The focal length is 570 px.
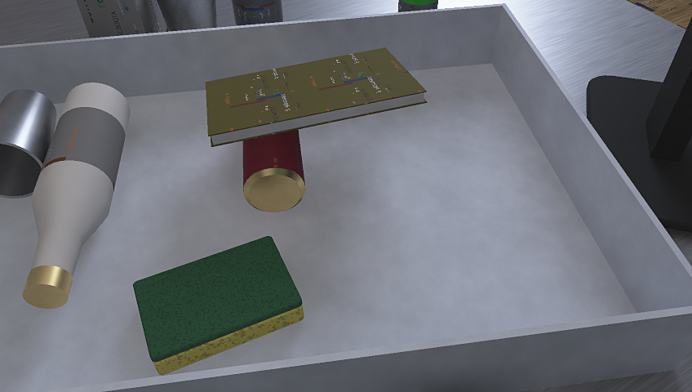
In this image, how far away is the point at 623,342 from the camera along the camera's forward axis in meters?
0.36

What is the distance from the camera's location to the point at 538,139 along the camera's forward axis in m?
0.57

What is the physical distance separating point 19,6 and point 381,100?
624 mm

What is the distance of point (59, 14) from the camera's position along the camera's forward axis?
0.79m

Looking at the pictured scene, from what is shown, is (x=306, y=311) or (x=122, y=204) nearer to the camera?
(x=306, y=311)

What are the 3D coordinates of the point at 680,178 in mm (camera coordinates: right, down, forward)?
(304, -16, 524)

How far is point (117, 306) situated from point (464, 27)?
17.93 inches

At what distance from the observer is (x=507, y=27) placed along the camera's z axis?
620mm

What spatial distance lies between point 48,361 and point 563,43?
64.5 centimetres

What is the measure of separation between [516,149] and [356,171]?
0.16 metres

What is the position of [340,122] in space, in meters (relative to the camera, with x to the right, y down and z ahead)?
(-0.006, -0.077, 0.602)

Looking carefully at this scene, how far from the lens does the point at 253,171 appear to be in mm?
481

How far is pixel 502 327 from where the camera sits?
0.42 metres

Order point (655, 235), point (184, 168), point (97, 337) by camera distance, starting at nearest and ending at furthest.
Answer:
1. point (655, 235)
2. point (97, 337)
3. point (184, 168)

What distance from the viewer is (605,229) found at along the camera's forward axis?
0.47 meters

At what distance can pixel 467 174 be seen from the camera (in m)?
0.54

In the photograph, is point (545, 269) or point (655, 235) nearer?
point (655, 235)
